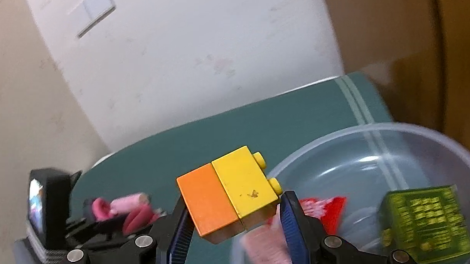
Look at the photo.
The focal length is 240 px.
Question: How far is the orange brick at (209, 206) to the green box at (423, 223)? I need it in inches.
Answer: The estimated distance from the green box at (423, 223) to the orange brick at (209, 206) is 5.4in.

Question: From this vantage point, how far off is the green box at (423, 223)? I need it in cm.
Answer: The distance from the camera to the green box at (423, 223) is 11.3cm.

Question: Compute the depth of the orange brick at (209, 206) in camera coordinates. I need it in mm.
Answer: Measured from the camera, the orange brick at (209, 206) is 99mm away.

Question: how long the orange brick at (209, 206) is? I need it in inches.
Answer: The estimated length of the orange brick at (209, 206) is 1.4in.

